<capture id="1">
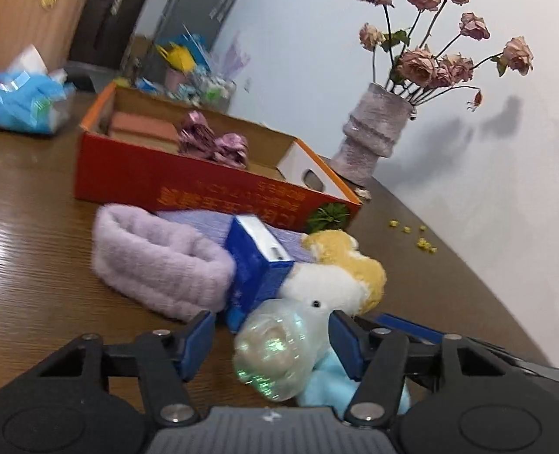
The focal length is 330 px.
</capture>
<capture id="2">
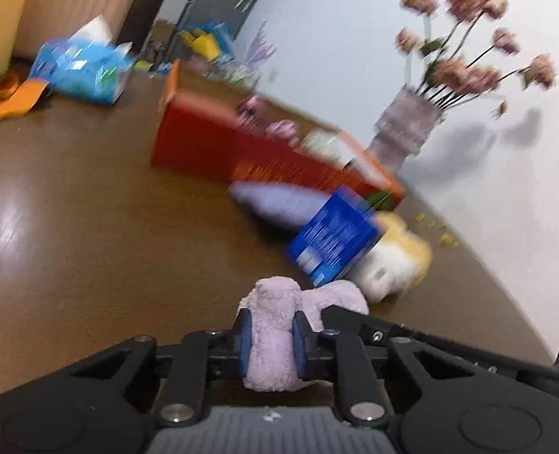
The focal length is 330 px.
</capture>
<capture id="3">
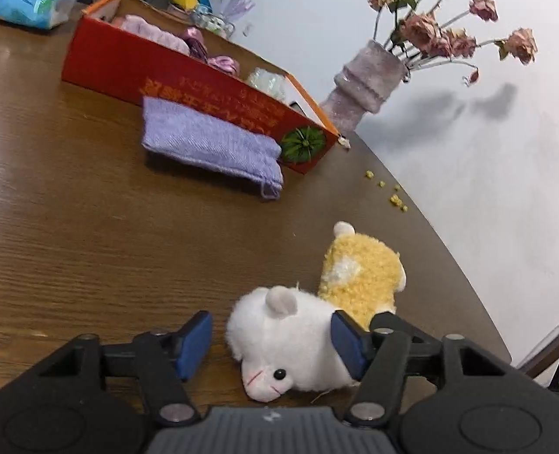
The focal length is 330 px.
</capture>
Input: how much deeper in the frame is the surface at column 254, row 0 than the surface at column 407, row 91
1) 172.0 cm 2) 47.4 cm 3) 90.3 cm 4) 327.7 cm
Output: 3)
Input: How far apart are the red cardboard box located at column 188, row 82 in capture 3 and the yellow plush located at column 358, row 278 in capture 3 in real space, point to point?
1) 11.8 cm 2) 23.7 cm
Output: 2)
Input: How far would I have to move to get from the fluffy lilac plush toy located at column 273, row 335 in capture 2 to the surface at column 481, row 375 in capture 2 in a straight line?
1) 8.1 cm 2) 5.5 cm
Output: 1)
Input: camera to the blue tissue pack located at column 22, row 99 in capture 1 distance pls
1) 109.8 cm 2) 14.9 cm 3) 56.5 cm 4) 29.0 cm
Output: 4)
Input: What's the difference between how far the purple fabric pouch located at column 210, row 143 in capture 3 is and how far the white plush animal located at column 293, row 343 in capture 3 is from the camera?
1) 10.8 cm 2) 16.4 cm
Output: 1)
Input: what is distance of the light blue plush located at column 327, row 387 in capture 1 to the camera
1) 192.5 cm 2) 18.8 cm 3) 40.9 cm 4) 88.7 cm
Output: 2)
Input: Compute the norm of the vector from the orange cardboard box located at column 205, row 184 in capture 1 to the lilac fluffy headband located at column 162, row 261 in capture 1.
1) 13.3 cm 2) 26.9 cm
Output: 1)
